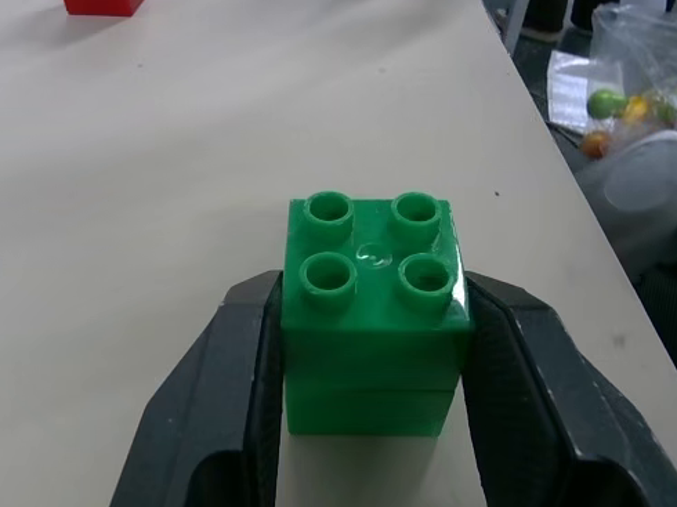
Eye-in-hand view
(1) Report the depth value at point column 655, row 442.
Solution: ~6.3 centimetres
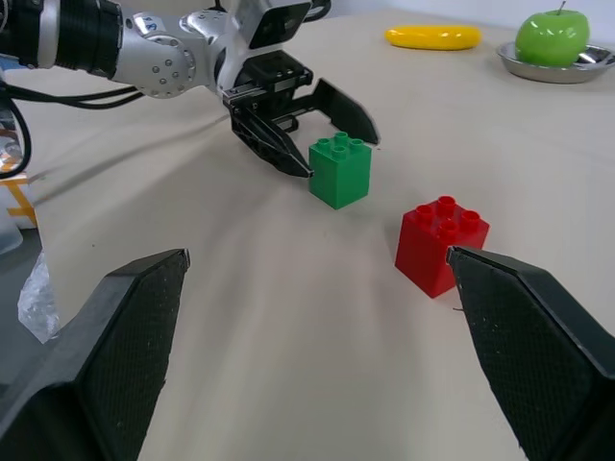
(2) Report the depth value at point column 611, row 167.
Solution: ~29.8 centimetres
